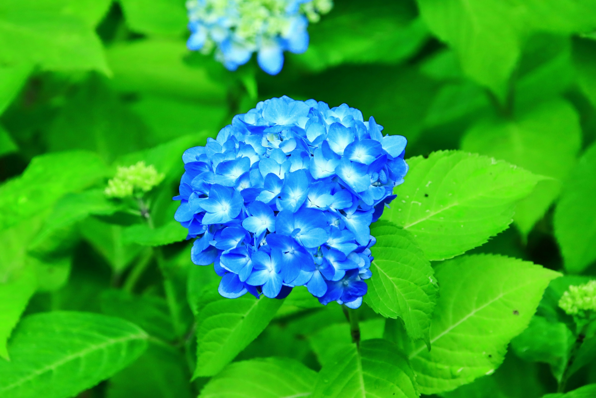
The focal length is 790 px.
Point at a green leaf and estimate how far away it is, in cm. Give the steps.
Position in the image: (457, 201)
Opposite edges: (382, 219), (539, 177)
Apparent size = √((539 - 382)² + (219 - 177)²) = 163 px
Real size ≈ 11.0 cm
Depth = focal length × real size / apparent size = 790 × 11.0 / 163 = 53.3 cm
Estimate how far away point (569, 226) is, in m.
0.691
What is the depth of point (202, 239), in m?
0.478
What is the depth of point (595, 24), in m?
0.691
